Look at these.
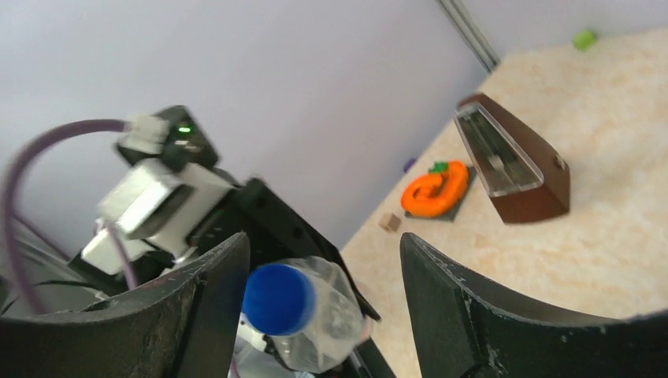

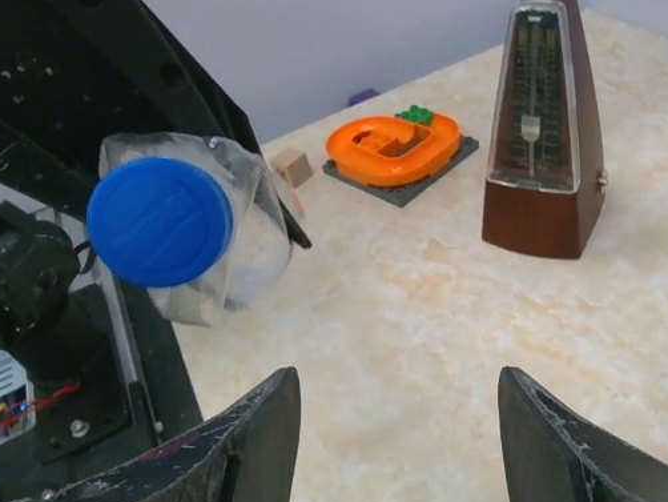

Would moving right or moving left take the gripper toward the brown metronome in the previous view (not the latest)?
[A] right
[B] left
A

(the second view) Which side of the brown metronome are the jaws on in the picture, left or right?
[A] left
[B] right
A

